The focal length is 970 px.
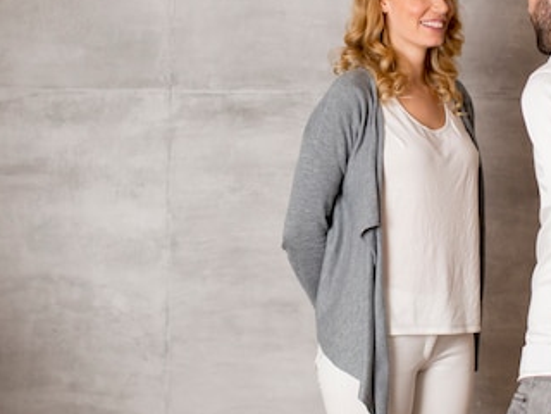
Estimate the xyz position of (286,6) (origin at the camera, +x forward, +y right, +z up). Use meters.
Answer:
(2.86, 0.03, 0.60)

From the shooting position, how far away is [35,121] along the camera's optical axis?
2936mm

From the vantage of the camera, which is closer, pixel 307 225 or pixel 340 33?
pixel 307 225

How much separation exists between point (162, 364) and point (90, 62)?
925 mm

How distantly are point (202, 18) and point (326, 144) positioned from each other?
0.94 meters

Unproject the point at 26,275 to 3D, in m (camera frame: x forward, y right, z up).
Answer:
(2.97, -0.74, -0.20)

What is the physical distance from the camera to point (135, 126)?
9.56ft

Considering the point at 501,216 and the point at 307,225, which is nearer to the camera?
the point at 307,225

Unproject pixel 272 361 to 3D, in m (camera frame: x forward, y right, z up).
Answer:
(2.94, -0.01, -0.46)

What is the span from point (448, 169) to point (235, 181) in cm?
91

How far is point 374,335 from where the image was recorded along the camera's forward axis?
205 centimetres

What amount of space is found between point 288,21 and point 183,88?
1.21 ft

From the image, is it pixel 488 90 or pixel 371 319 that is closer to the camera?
pixel 371 319

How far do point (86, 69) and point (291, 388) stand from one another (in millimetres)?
1131

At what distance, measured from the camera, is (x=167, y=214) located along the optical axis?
115 inches

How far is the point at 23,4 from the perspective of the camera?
115 inches

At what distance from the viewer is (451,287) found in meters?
2.13

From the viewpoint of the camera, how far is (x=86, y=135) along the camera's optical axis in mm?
2929

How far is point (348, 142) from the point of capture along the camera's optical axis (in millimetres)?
2095

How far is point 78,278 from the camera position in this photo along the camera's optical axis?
2960 millimetres

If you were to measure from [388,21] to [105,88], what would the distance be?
103cm
